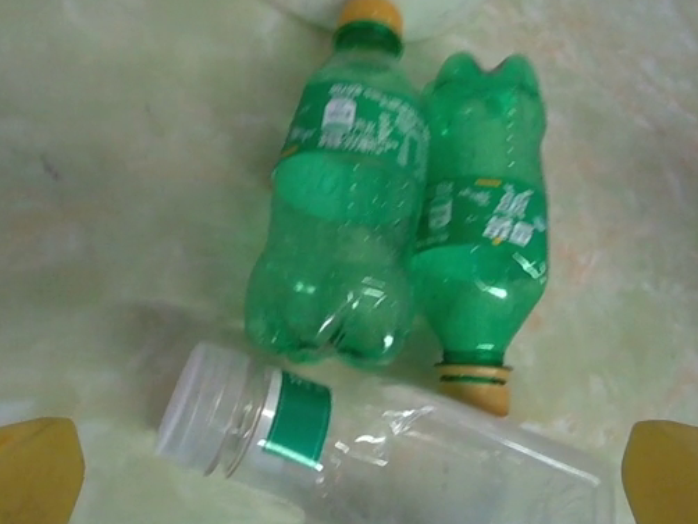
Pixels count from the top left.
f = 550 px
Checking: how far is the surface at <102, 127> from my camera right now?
20.9 cm

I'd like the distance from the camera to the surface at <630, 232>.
35.8 cm

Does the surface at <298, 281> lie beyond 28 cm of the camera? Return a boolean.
false

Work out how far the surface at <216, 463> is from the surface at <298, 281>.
6.3 cm

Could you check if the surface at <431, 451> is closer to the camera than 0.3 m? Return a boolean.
true

